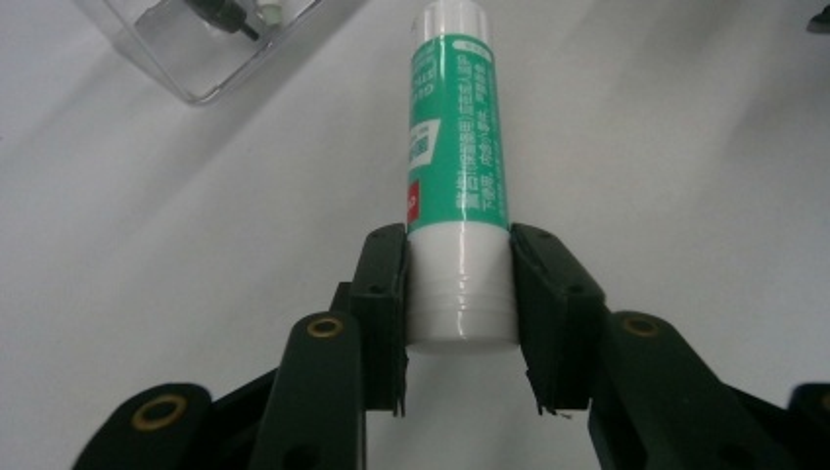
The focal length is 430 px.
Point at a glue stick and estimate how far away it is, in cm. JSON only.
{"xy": [459, 290], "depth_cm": 7.6}
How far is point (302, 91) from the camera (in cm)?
17.6
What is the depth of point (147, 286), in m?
0.147
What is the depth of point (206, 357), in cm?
13.9
